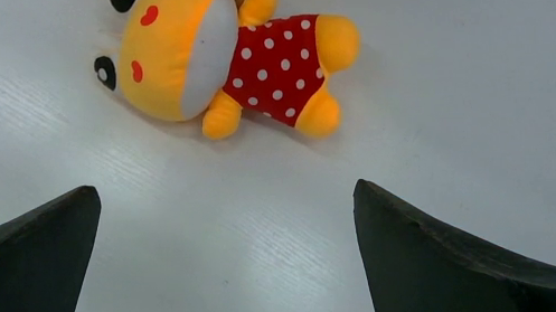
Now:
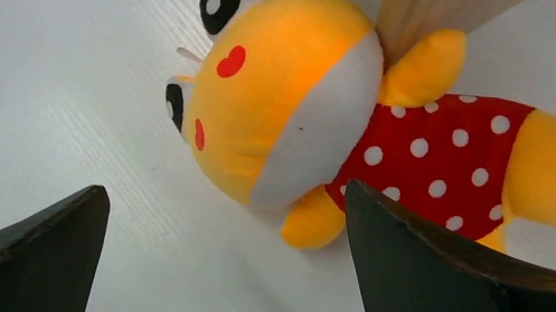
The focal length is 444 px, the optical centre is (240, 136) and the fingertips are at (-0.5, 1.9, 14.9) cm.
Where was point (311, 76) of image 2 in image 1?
[201, 11]
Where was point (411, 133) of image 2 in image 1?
[262, 37]
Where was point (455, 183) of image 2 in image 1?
[293, 59]
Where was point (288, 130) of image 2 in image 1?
[195, 45]
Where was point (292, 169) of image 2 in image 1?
[203, 71]
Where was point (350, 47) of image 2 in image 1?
out of view
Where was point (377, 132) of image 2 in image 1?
[244, 40]
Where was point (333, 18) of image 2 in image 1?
out of view
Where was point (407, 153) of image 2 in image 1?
[264, 48]
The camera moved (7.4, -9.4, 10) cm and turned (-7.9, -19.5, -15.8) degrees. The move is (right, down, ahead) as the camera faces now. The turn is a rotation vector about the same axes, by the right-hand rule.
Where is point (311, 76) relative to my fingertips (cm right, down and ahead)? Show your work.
Same point in image 1: (201, 11)
Lens distortion: small
Corrected for the turn = (201, 11) rotated by (7.9, 19.5, 15.8) degrees = (404, -50)
Shift in y = -50 - 76 = -126 px
Pixels from centre = -50 - 136 = -186 px
Depth = (focal length * move down - pixels from centre * move ahead) / shift = (444 * (-9.4) - (-186) * 10) / (-126) = (-4173.6 - (-1860)) / (-126) = -2313.6 / (-126) = 18.4 cm
Right of the camera = (x - centre x) * depth / focal length = (311 - 240) * 18.4 / 444 = 2.9 cm
Down from the camera = (y - centre y) * depth / focal length = (76 - 136) * 18.4 / 444 = -2.5 cm
Offset = (right, down, depth) - fingertips = (2.9, -2.5, 18.4) - (-0.5, 1.9, 14.9) = (3.4, -4.4, 3.5) cm
Between the fingers? no
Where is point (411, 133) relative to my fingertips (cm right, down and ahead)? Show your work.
Same point in image 1: (262, 37)
Lens distortion: small
Corrected for the turn = (262, 37) rotated by (7.9, 19.5, 15.8) degrees = (466, -8)
Shift in y = -8 - 133 = -141 px
Pixels from centre = -8 - 136 = -144 px
Depth = (focal length * move down - pixels from centre * move ahead) / shift = (444 * (-9.4) - (-144) * 10) / (-141) = (-4173.6 - (-1440)) / (-141) = -2733.6 / (-141) = 19.4 cm
Right of the camera = (x - centre x) * depth / focal length = (411 - 240) * 19.4 / 444 = 7.5 cm
Down from the camera = (y - centre y) * depth / focal length = (133 - 136) * 19.4 / 444 = -0.1 cm
Offset = (right, down, depth) - fingertips = (7.5, -0.1, 19.4) - (-0.5, 1.9, 14.9) = (8.0, -2.0, 4.5) cm
Between the fingers? no
